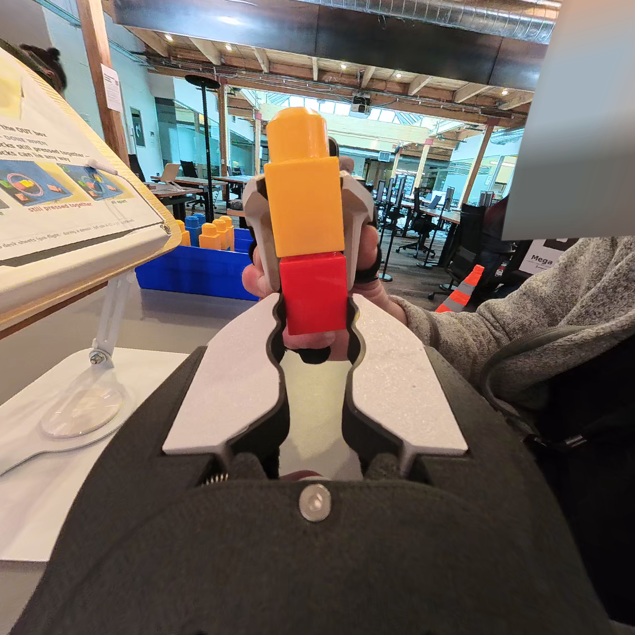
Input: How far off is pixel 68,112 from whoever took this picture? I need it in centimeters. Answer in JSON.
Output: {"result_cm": 28.1}
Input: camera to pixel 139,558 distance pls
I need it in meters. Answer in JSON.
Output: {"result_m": 0.042}
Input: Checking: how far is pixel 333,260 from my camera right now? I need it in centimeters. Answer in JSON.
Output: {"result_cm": 12.1}
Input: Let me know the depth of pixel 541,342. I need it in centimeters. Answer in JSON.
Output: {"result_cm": 27.8}
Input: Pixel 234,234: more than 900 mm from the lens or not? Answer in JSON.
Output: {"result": false}
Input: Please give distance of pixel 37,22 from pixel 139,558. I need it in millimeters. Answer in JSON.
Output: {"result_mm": 7268}
